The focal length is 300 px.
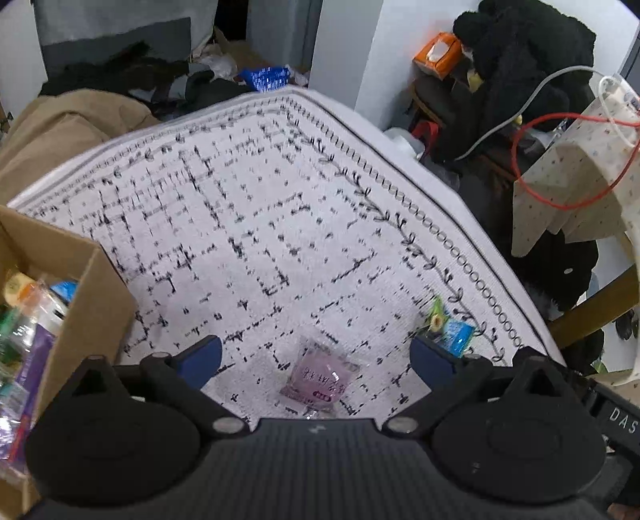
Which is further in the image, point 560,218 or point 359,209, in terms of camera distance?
point 560,218

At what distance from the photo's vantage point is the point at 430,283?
0.261m

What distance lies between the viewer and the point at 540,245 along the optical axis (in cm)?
62.9

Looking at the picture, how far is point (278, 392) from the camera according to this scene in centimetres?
19.9

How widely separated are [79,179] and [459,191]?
0.785 m

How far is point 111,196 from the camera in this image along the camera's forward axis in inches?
10.54

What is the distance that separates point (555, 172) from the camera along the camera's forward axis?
0.373 meters

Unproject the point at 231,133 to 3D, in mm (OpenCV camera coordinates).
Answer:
(-103, -163, 329)

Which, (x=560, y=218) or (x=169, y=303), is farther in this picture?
(x=560, y=218)

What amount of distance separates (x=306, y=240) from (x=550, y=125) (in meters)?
0.623

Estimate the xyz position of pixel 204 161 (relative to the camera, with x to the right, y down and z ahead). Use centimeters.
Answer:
(-12.6, -12.0, 30.7)

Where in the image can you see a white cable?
(564,71)

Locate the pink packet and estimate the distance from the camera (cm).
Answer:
[317,379], 18.7 cm

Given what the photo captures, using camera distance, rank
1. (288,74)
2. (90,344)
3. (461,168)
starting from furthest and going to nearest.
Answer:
(288,74) > (461,168) > (90,344)

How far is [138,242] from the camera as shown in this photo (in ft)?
0.816

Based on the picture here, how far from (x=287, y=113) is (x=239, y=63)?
1259 mm

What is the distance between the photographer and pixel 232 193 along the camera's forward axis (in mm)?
291

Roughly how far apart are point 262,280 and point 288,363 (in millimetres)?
72

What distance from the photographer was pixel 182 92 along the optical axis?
0.959m
